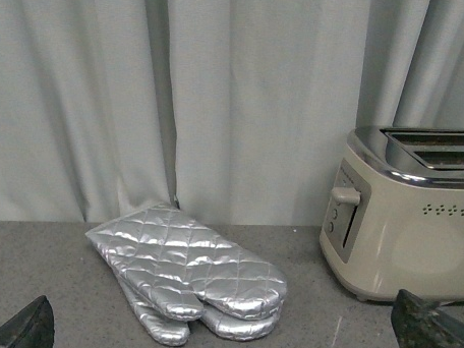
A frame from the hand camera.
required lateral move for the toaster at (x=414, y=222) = right
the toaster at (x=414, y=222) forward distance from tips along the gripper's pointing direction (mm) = 308
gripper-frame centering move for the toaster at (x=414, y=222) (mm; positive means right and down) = 248, 146
